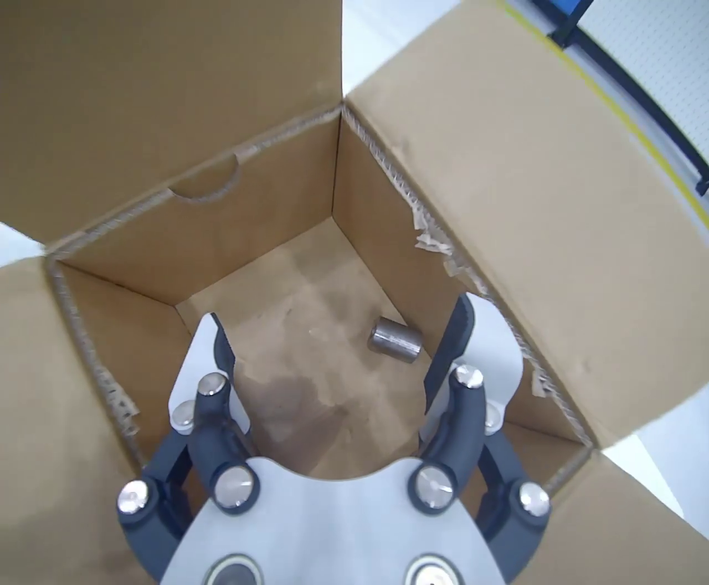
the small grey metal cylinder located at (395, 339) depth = 28.5 cm
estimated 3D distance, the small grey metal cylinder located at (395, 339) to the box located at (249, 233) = 18.8 cm
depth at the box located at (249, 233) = 27.5 cm
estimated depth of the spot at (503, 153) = 16.8 cm
